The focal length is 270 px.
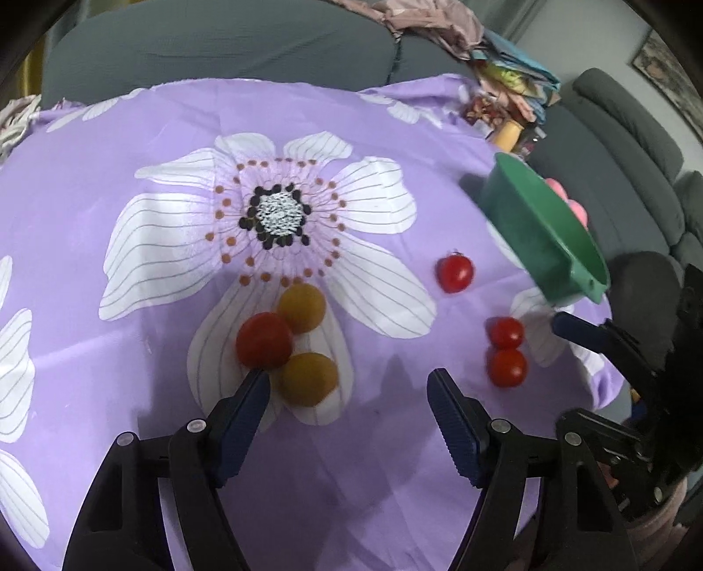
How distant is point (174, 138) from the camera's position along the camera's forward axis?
17.7 centimetres

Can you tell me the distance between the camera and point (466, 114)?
523 millimetres

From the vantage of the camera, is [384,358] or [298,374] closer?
[298,374]

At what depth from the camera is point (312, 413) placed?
0.405ft

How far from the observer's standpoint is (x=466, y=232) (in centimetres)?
21.9

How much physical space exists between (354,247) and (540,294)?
0.567 ft

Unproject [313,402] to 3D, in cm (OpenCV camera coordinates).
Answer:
(-1.7, 4.7, 11.7)

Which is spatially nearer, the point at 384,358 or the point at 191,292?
the point at 191,292

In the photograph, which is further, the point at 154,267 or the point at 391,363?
the point at 391,363

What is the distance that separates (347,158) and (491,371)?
7.95 inches

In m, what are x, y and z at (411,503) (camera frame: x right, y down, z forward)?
(0.031, 0.102, 0.105)

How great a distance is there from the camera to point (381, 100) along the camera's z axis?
416 millimetres

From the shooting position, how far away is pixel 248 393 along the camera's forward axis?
8.9 cm

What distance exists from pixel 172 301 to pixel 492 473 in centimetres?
14.1

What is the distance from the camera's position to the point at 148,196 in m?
0.121

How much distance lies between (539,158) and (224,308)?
0.909 m

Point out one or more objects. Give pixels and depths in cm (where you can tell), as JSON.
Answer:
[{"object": "bottle", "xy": [509, 131], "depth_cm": 57.2}, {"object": "purple flowered cloth", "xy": [131, 145]}, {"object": "red tomato", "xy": [264, 340], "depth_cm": 11.4}]

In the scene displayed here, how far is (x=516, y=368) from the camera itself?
0.158m
